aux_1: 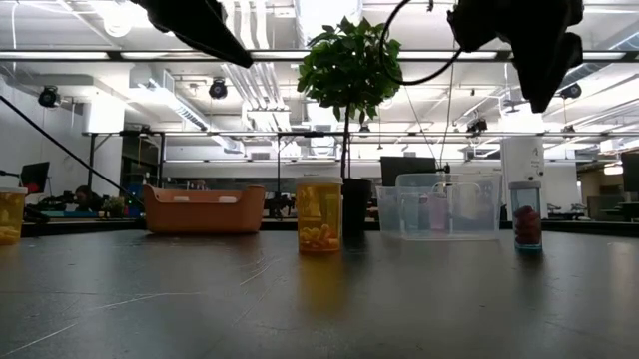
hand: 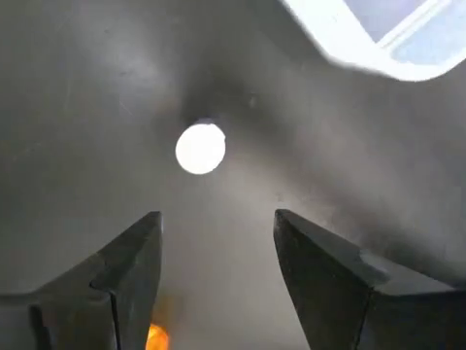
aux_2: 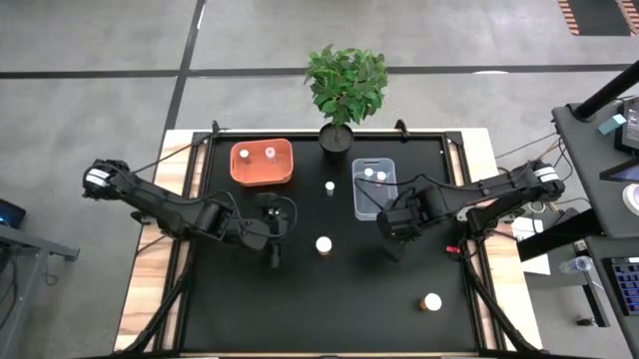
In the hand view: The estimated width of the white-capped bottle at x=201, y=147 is 0.03 metres.
